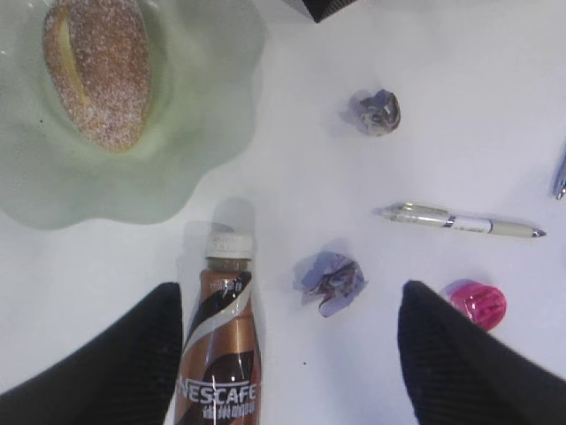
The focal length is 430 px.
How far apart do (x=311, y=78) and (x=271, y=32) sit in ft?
0.155

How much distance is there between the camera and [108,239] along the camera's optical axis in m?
0.321

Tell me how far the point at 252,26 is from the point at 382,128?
0.130 meters

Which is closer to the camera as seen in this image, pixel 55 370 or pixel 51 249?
pixel 55 370

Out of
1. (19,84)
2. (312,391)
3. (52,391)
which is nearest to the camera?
(52,391)

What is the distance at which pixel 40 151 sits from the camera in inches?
12.32

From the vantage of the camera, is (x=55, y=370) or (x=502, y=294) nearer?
(x=55, y=370)

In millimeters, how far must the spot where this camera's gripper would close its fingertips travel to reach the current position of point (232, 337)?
180

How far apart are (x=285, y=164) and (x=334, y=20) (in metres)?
0.123

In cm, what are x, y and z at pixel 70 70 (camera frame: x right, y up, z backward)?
(-12.7, 7.6, -26.1)

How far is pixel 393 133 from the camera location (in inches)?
14.19

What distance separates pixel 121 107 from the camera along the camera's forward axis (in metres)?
0.271

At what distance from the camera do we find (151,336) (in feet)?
0.309

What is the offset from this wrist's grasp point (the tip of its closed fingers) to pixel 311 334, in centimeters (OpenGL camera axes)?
(2.0, -7.7, -22.6)

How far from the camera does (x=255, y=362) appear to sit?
29.3 cm

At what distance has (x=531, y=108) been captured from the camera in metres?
0.382

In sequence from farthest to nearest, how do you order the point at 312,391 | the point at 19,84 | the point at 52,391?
the point at 312,391 → the point at 19,84 → the point at 52,391

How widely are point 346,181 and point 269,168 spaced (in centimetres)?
6.4

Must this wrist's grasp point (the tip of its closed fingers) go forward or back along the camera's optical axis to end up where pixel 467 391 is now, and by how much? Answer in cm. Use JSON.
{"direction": "back", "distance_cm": 4.1}

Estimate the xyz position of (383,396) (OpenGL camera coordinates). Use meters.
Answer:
(0.081, -0.161, -0.356)

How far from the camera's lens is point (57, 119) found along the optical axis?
314mm

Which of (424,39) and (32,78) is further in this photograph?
(424,39)

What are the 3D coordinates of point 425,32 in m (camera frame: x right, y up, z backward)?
(0.119, 0.138, -0.366)

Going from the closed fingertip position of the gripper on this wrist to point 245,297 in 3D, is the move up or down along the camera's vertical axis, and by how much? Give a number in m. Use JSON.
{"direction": "down", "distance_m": 0.036}

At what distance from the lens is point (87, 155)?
31.7cm

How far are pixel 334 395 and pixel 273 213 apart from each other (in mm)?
153

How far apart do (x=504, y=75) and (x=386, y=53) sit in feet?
0.355
